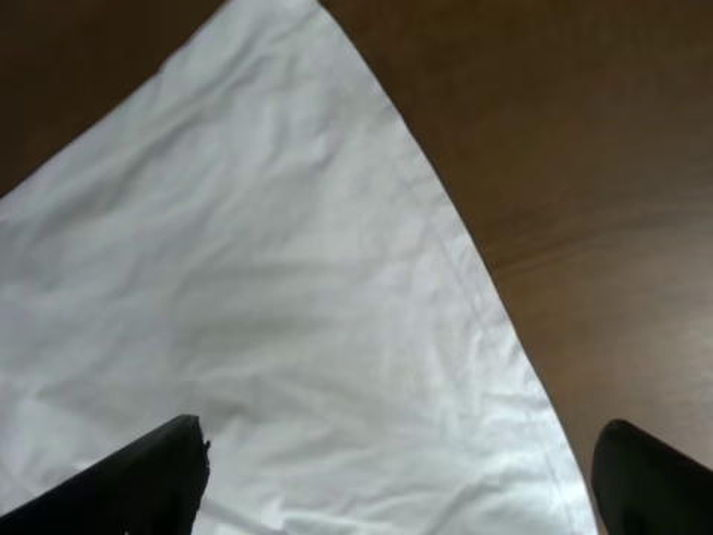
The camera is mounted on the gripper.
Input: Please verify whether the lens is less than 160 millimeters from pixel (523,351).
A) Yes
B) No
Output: B
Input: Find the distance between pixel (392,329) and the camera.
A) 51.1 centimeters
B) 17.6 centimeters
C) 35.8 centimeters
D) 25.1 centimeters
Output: C
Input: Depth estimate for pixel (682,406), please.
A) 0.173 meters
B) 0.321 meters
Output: B
